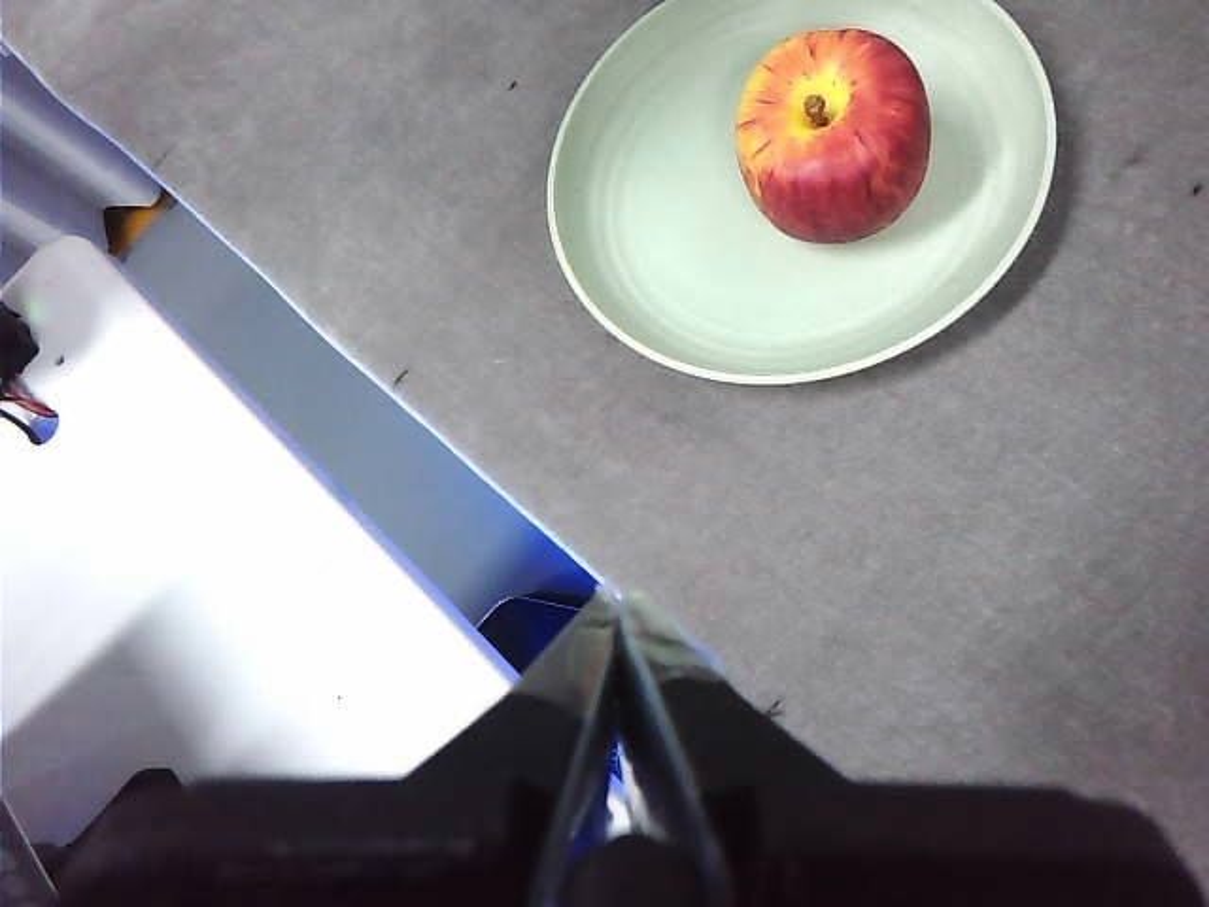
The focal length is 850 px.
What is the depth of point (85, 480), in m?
0.432
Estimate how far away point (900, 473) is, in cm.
31.5
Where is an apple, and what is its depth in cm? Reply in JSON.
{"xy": [832, 133], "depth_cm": 28.9}
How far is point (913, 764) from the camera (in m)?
0.286
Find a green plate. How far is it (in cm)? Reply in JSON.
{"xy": [662, 227], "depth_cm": 37.1}
